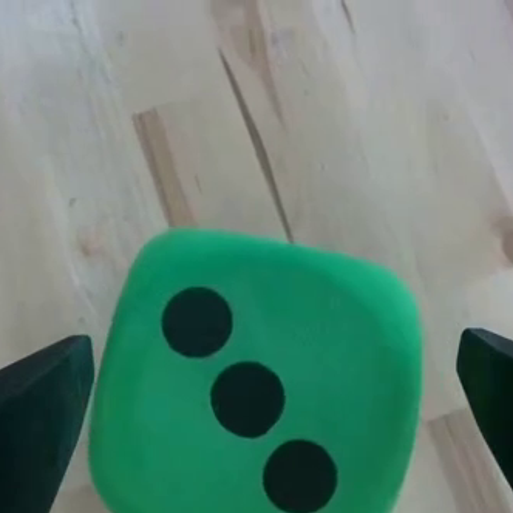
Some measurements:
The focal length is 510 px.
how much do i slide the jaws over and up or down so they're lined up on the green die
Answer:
left by 0.6 centimeters; down by 1.3 centimeters
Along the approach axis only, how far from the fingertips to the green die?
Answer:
~0.5 centimeters
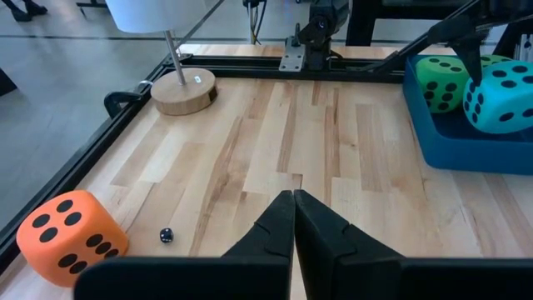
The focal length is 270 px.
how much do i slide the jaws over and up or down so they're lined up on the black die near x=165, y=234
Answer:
left by 14.6 centimeters; down by 16.5 centimeters
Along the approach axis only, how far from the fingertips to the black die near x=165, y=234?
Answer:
~19.6 centimeters
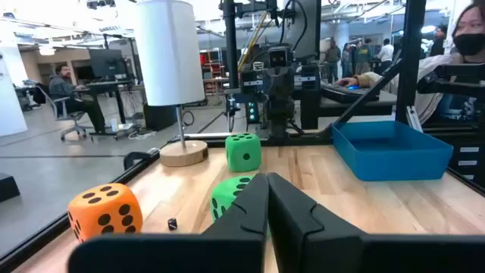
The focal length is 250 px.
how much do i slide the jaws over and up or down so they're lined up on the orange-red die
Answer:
left by 21.0 centimeters; down by 15.4 centimeters
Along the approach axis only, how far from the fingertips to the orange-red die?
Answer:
~19.1 centimeters
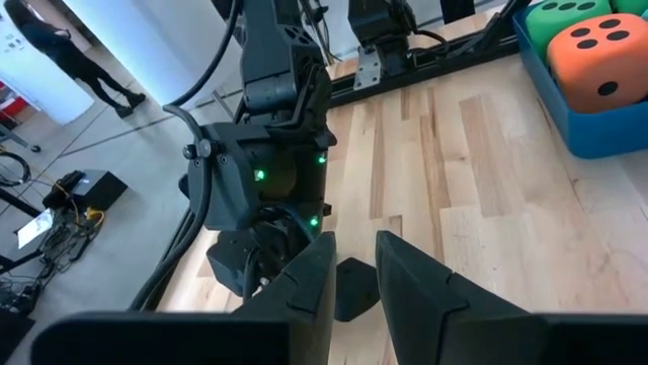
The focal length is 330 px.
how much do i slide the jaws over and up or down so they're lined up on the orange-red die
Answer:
right by 26.2 centimeters; up by 7.0 centimeters
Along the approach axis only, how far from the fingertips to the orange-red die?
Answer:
~25.7 centimeters
